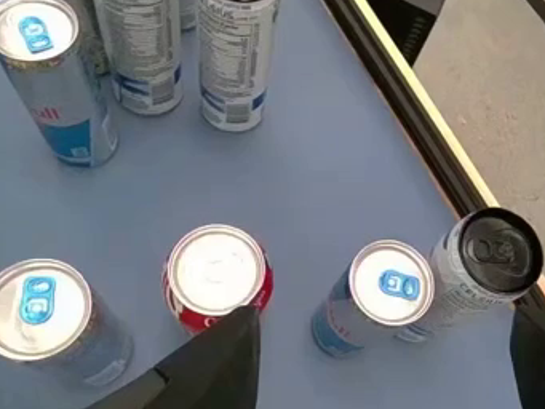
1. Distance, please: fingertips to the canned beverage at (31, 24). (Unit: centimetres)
32.0 cm.
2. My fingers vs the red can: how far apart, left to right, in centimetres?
8.4 cm left.
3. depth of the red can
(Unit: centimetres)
29.3 cm.
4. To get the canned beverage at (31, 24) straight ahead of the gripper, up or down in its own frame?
Up.
